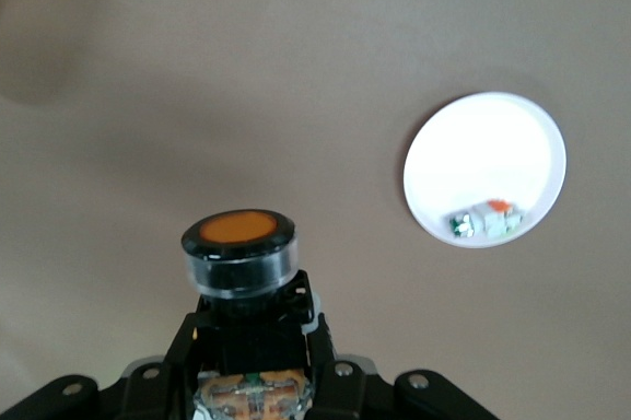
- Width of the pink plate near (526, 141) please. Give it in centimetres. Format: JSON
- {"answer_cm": 18.9}
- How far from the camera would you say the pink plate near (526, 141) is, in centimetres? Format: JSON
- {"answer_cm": 49.0}
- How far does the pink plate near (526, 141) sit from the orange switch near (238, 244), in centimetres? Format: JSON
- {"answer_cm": 47.7}
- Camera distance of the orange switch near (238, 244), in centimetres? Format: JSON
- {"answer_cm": 12.2}
